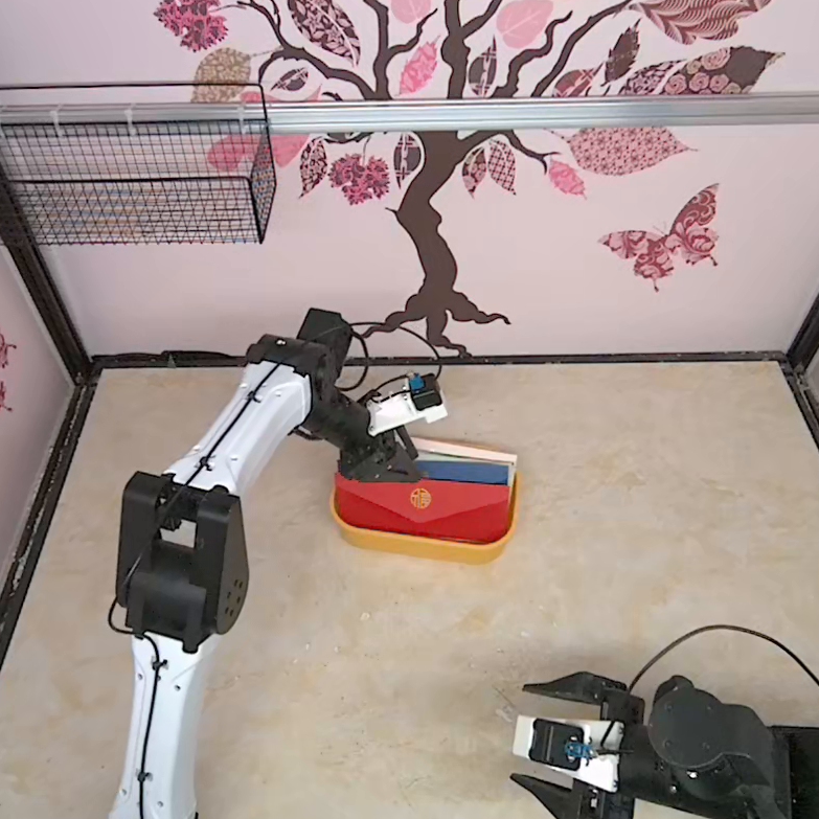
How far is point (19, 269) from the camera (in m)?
1.084
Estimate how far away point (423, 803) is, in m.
0.817
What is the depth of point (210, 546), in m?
0.587
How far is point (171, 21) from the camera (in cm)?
89.9
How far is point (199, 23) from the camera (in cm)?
90.0
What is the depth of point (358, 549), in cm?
99.9
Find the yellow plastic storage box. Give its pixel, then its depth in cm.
(371, 539), 96.4 cm
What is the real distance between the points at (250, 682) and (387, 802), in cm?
21.3
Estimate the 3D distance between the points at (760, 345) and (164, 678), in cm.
107.8
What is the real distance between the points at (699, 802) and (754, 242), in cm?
84.4
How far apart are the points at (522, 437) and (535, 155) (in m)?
0.399
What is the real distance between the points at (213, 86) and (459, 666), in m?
0.780
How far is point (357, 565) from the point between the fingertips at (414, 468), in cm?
15.9
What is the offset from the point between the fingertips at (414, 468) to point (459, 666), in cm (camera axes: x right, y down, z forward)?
5.4, 23.8, -3.5
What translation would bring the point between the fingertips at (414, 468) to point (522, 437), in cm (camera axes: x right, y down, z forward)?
16.4, -3.6, 18.8
